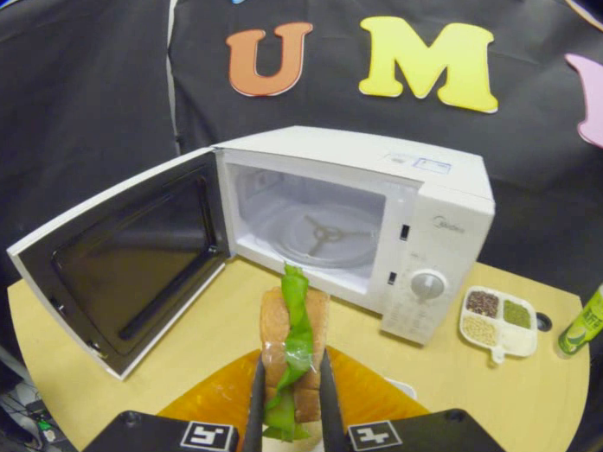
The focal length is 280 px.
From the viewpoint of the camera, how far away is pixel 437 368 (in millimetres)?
322

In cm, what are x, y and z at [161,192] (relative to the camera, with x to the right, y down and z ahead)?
(-20.7, -6.0, 37.3)

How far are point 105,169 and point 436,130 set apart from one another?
1.118 metres

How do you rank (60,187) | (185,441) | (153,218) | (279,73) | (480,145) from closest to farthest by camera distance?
(185,441)
(153,218)
(480,145)
(279,73)
(60,187)

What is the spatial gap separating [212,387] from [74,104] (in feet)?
3.985

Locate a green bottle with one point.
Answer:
(594, 315)

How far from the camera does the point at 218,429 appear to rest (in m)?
0.056

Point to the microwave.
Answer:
(367, 212)

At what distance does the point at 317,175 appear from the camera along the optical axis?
39.2 cm

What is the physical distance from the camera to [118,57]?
2.416 ft

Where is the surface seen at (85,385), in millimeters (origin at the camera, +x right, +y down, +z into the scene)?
(-325, 269, 251)

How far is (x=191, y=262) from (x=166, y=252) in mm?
73

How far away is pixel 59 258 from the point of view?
21.1 cm

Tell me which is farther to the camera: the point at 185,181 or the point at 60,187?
the point at 60,187

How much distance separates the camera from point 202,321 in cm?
41.3

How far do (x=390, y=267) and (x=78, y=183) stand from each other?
1100 mm

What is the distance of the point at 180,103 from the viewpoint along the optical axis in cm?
83.6

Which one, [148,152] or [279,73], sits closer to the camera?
[279,73]

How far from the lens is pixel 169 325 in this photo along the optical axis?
387mm
